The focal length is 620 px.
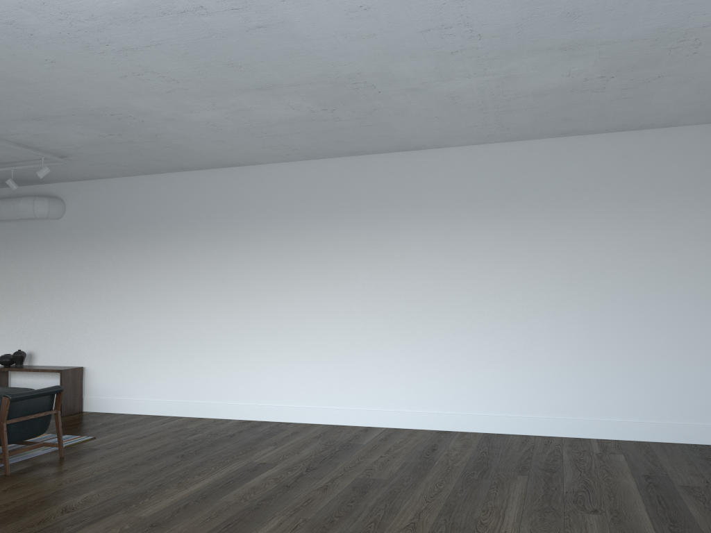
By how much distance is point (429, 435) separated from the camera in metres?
6.70

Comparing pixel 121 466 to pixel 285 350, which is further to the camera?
pixel 285 350

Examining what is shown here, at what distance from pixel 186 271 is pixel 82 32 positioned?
14.6ft

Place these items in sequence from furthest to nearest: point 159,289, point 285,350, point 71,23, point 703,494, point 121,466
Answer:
point 159,289, point 285,350, point 121,466, point 703,494, point 71,23

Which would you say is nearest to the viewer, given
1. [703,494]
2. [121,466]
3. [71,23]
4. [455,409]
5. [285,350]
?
[71,23]

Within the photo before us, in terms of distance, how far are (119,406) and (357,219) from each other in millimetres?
4144

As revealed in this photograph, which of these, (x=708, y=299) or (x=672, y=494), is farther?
(x=708, y=299)

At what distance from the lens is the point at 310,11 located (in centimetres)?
371

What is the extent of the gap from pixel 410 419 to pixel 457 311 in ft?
4.42

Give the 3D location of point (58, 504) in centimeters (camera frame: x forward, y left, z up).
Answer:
(455, 219, -176)

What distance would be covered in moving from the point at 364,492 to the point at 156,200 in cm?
521

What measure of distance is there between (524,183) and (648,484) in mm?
3309

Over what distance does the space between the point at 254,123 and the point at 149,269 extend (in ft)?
10.5

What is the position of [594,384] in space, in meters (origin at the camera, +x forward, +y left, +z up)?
(6.48, -2.51, -1.24)

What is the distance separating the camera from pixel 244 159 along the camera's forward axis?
7.53 m

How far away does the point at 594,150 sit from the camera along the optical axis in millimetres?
6588

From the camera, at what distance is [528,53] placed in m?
4.39

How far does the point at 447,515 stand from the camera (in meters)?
4.21

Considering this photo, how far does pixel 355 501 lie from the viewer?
14.9 ft

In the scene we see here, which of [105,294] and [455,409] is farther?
[105,294]

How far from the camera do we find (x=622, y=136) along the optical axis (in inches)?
256

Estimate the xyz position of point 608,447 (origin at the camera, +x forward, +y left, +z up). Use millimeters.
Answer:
(6037, -2482, -1780)

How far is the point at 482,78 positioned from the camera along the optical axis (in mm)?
4873
